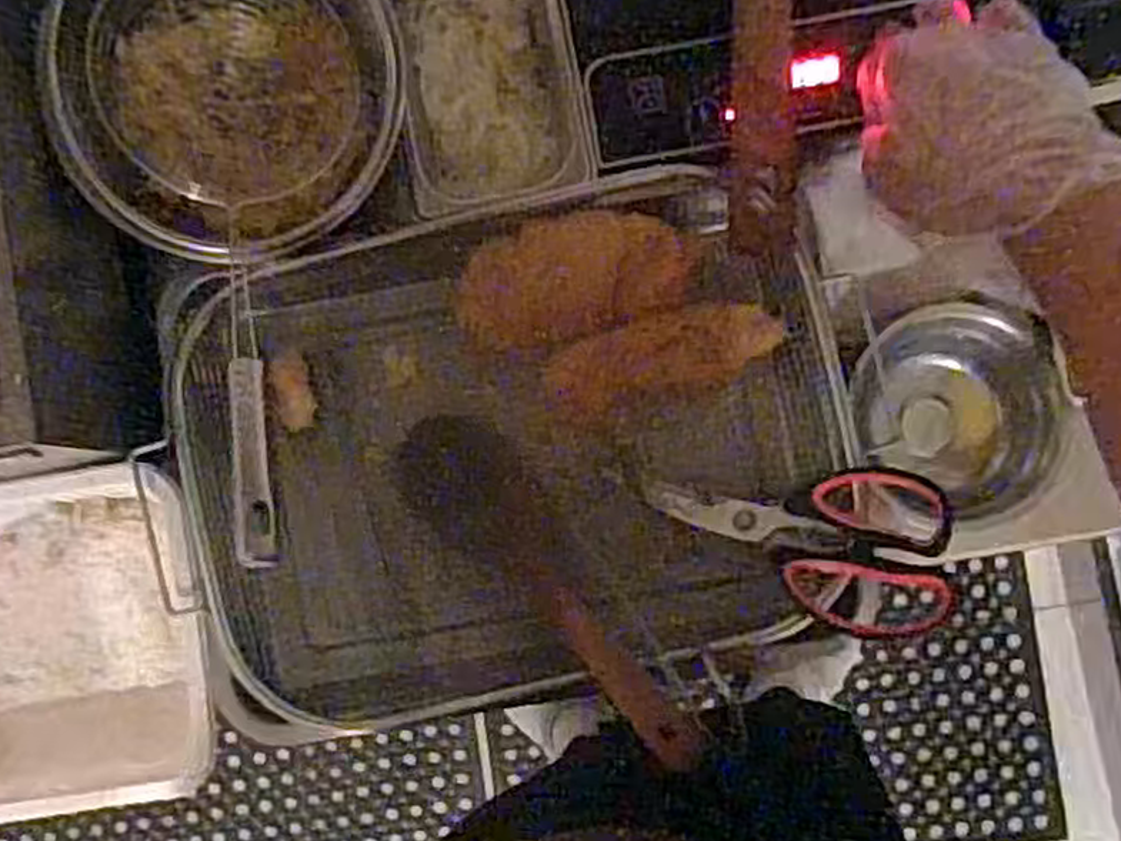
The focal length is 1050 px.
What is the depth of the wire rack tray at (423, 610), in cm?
62.5
